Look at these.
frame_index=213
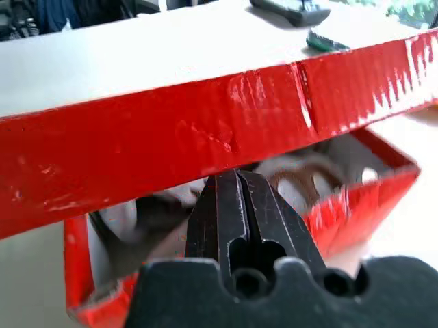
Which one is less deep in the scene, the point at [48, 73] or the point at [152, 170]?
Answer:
The point at [152, 170]
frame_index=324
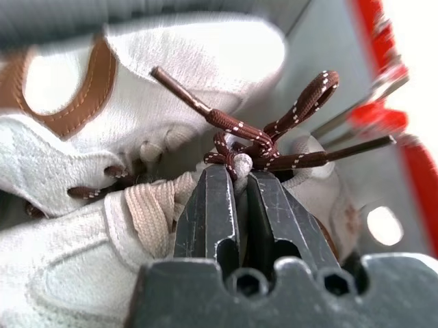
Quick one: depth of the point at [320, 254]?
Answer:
0.060 meters
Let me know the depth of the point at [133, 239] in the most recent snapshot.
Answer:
0.105 meters
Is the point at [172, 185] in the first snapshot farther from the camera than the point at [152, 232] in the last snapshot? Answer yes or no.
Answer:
No
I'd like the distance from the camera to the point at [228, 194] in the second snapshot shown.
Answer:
0.075 meters
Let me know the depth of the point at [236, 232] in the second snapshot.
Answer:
0.064 meters
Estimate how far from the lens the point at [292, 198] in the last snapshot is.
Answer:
0.077 meters
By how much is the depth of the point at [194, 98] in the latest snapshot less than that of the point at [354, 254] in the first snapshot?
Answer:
0.087 meters
